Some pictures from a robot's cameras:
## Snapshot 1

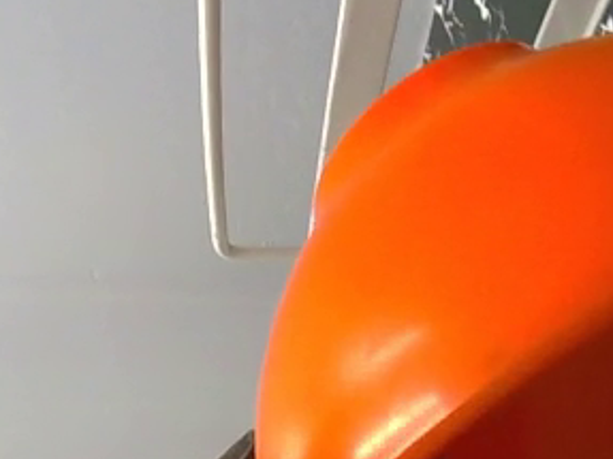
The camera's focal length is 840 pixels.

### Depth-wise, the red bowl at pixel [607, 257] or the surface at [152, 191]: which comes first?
The red bowl at pixel [607, 257]

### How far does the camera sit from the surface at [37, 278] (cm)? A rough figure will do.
72cm

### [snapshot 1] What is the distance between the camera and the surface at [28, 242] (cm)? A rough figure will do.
68cm

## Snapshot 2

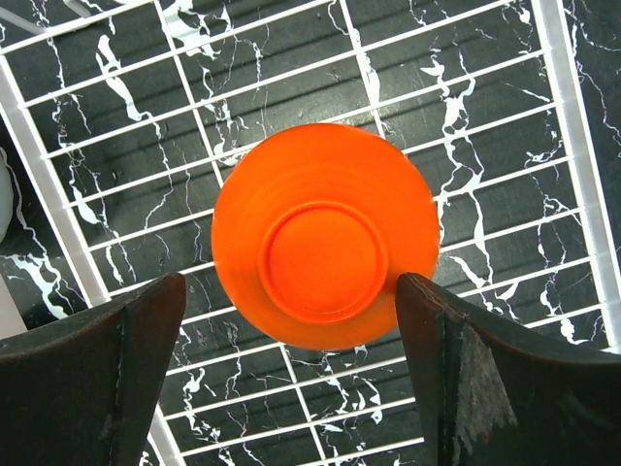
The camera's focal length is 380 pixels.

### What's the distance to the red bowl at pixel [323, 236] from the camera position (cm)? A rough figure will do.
14cm

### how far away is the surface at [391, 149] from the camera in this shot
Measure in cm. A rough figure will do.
17cm

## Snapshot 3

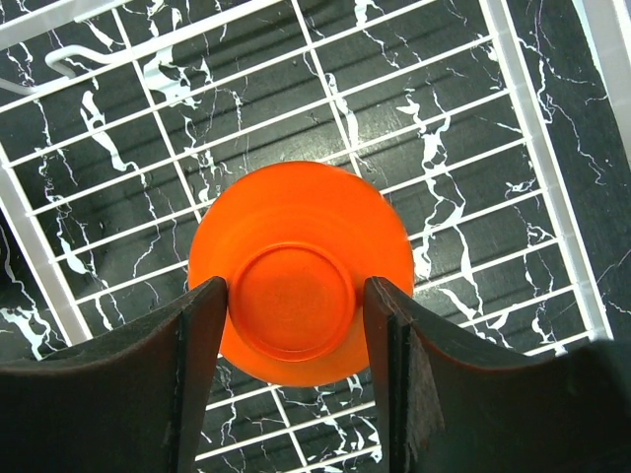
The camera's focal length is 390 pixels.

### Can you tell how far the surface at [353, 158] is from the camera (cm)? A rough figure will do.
24cm

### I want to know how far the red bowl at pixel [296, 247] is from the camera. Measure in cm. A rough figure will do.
14cm

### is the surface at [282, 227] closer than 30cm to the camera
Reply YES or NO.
YES

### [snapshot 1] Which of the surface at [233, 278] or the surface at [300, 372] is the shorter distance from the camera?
The surface at [300, 372]

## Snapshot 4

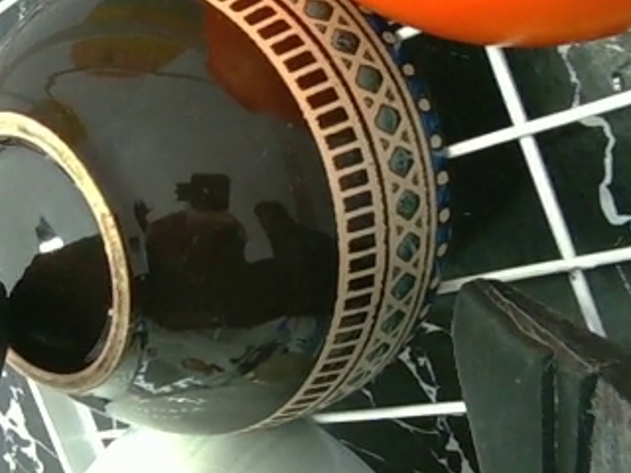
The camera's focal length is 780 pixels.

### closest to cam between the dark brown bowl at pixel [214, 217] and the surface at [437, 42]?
The dark brown bowl at pixel [214, 217]

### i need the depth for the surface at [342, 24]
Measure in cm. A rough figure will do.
14cm

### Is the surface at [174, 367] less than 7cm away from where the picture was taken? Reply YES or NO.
NO

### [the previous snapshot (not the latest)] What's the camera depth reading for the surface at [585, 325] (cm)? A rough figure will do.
25cm

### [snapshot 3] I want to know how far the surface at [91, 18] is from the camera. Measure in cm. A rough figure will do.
23cm

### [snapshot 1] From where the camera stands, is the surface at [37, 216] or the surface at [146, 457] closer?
The surface at [37, 216]

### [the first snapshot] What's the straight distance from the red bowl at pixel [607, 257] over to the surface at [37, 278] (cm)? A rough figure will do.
69cm

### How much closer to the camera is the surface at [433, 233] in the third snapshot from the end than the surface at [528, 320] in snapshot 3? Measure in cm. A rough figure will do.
8cm

